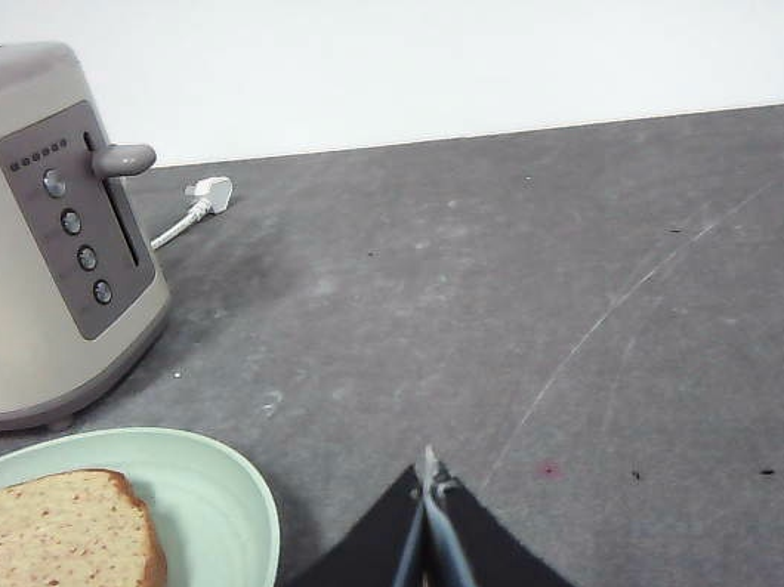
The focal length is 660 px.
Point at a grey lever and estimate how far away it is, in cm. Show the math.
Position in the image: (124, 155)
Opposite edges: (92, 161), (154, 161)
Span in pixels = 154 − 92 = 62 px
True span ≈ 3.3 cm
Distance from the camera = focal length × true span / span in pixels = 660 × 3.3 / 62 = 35.1 cm
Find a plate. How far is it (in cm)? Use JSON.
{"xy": [216, 512], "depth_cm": 29.6}
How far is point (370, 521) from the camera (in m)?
0.103
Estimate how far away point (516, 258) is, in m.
0.484
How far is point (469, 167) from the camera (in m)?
0.666
